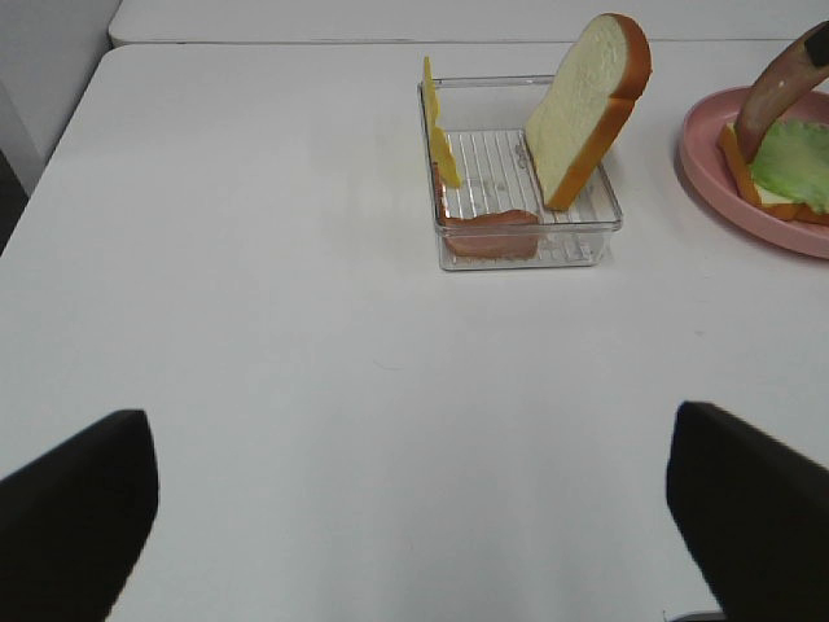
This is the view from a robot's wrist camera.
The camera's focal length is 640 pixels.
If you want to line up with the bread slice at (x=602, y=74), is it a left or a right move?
Looks like right.

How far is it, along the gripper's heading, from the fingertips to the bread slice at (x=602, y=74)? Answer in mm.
Around 384 mm to go.

